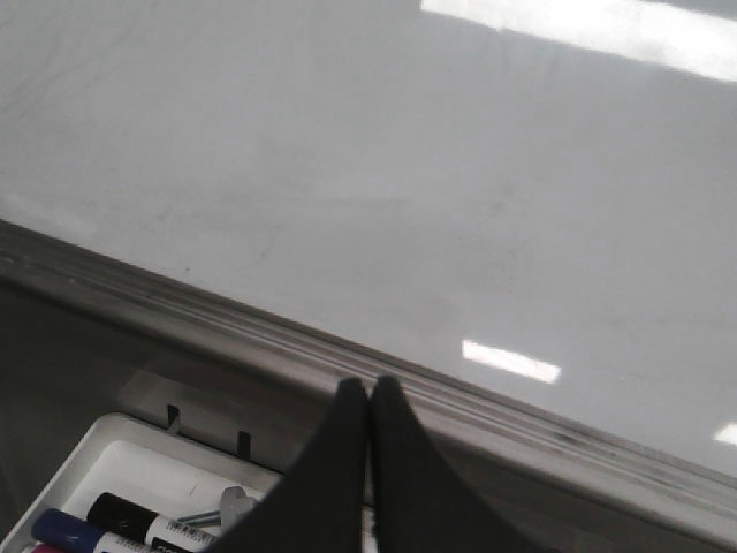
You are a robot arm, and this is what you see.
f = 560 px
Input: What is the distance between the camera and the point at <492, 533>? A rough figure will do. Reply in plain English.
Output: It's about 66 mm away.
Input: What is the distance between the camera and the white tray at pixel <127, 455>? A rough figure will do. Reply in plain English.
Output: It's about 305 mm away.
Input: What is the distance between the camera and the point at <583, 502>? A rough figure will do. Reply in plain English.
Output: It's about 175 mm away.
